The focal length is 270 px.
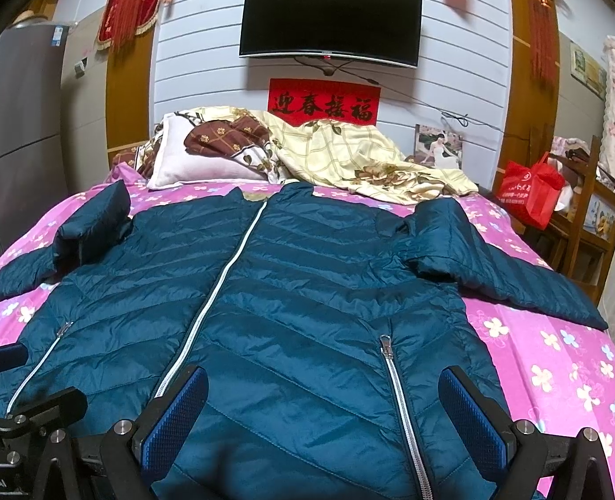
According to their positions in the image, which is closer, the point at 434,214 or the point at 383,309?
the point at 383,309

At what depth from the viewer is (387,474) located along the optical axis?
121mm

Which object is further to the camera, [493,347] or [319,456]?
[493,347]

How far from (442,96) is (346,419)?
1.366m

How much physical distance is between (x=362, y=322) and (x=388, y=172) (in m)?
0.853

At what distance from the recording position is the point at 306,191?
1.897ft

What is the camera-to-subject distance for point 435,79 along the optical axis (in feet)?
3.274

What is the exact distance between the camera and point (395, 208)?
0.684 m

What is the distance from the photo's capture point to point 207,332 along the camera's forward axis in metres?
0.229

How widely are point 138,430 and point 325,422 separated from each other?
0.132 metres

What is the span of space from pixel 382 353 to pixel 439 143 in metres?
1.225

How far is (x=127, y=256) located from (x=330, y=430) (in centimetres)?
38.6

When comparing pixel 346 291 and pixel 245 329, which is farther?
pixel 346 291

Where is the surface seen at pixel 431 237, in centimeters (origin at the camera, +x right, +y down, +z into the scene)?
(17.6, -2.2, 36.1)

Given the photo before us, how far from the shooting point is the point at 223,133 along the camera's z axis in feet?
2.700

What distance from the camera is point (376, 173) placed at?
3.200 ft

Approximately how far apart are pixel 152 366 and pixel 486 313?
0.397 metres

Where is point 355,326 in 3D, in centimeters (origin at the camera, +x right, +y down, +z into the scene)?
(4.5, 7.0, 24.5)

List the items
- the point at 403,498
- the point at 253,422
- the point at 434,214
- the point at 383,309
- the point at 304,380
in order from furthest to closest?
1. the point at 434,214
2. the point at 383,309
3. the point at 304,380
4. the point at 253,422
5. the point at 403,498

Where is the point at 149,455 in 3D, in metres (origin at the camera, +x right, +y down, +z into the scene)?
(-0.047, 0.056, 0.052)

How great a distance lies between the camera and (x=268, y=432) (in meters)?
0.145

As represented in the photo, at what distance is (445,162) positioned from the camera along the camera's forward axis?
113.6cm

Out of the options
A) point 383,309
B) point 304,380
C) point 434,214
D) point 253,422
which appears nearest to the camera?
point 253,422
